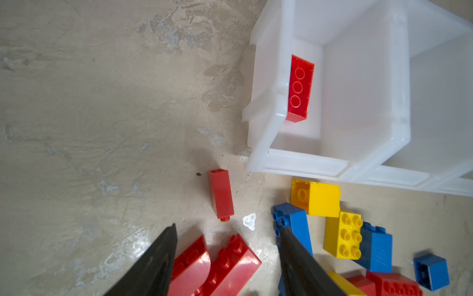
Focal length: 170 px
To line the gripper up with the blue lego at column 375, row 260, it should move 6.5 inches to the right and 4.1 inches down.
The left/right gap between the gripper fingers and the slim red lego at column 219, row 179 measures 0.3 inches to the left.
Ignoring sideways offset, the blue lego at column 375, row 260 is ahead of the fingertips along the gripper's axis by 1.8 inches.
